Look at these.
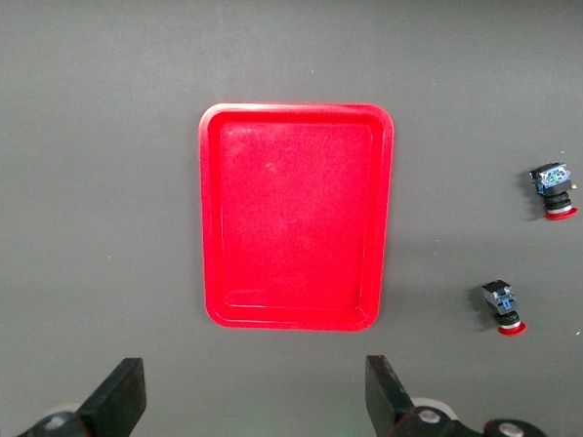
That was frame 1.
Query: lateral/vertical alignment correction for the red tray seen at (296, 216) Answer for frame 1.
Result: Right 3.3 cm; up 6.0 cm
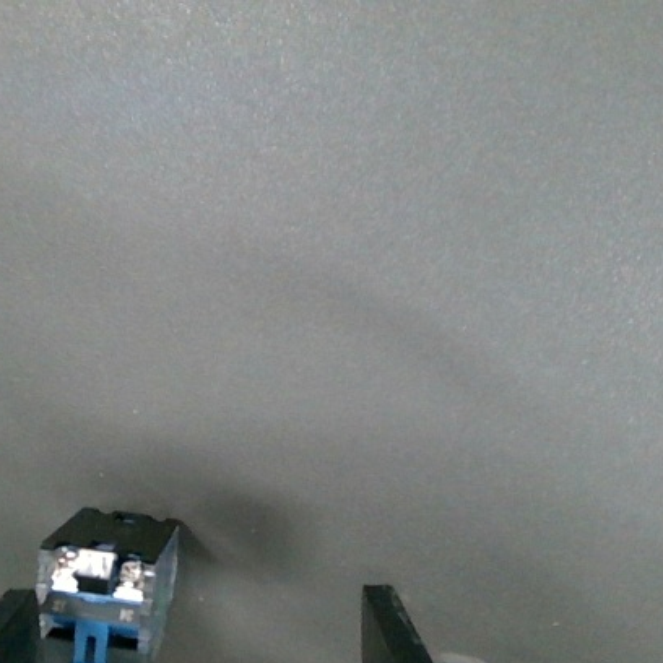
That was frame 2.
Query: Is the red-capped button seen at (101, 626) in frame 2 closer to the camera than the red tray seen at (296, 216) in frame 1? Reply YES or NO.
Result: YES
